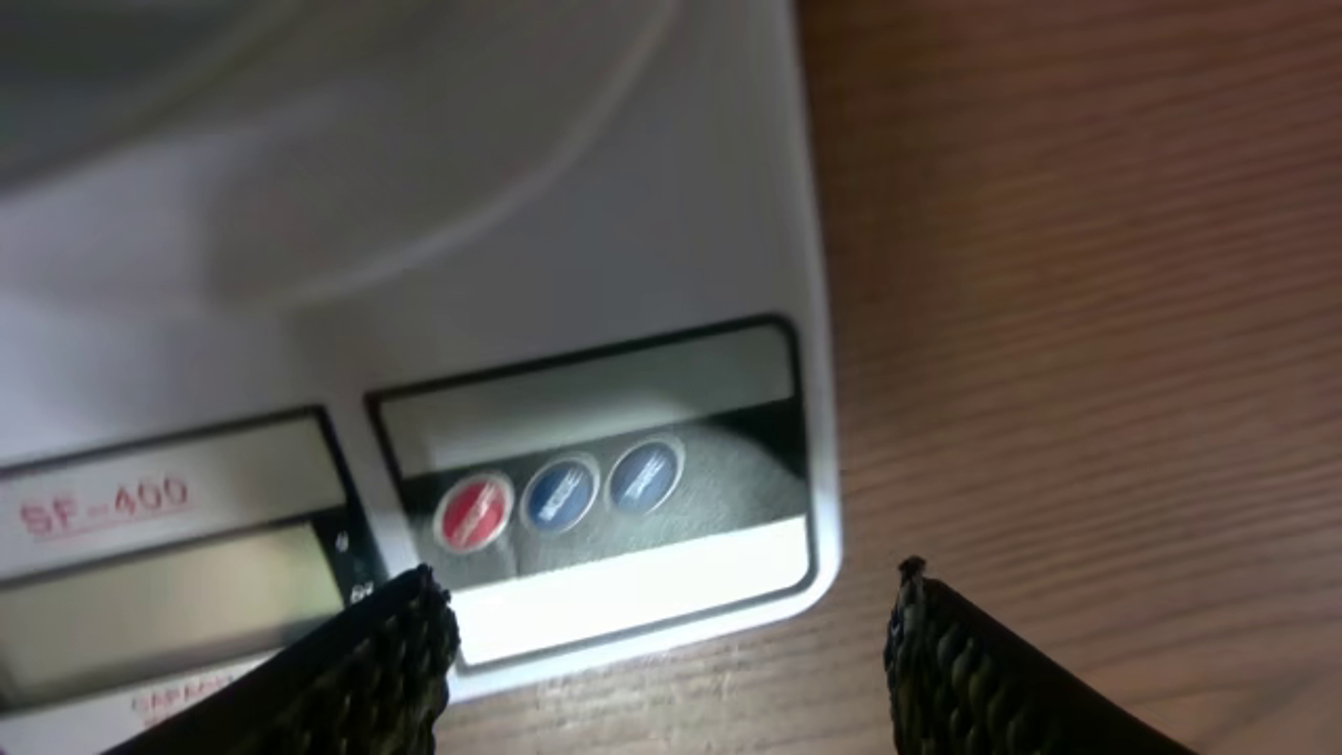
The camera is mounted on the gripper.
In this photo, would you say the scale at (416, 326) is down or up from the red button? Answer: Up.
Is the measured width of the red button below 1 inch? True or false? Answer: True.
